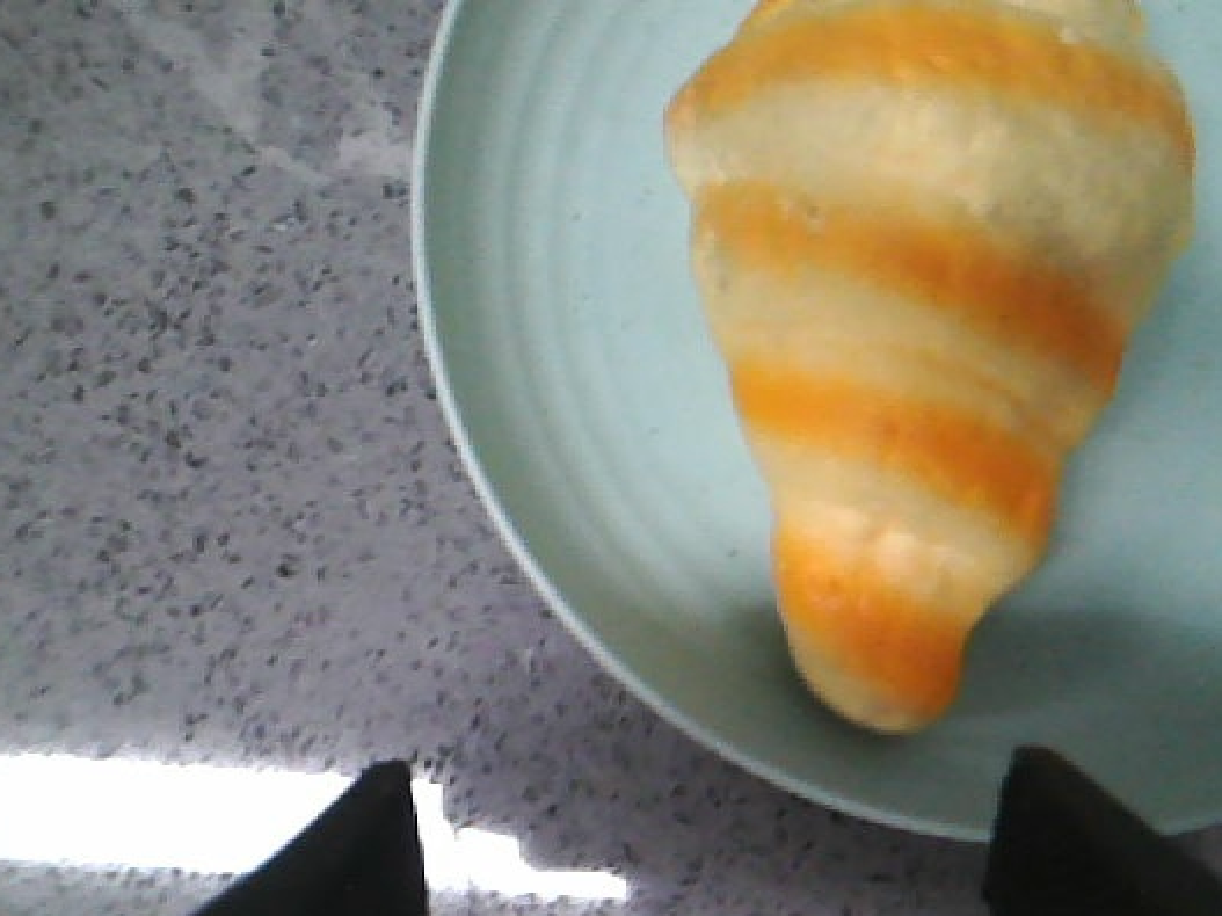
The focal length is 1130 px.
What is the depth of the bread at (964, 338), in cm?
17.8
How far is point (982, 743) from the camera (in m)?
0.192
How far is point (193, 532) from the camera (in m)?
0.206
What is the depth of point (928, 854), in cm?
20.2
